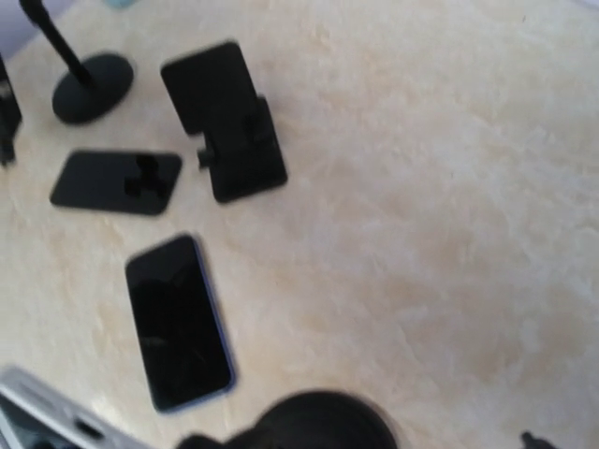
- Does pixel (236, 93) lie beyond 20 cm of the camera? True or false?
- True.
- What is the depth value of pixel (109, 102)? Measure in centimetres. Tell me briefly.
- In camera coordinates, pixel (109, 102) has a depth of 54 cm.
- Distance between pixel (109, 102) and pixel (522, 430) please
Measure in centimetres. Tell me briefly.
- In the real scene, pixel (109, 102) and pixel (522, 430) are separated by 53 cm, point to point.
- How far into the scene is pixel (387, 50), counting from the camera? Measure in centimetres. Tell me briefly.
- The depth of pixel (387, 50) is 49 cm.
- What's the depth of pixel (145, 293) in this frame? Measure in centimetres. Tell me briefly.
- Pixel (145, 293) is at a depth of 40 cm.
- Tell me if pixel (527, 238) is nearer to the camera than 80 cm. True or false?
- True.
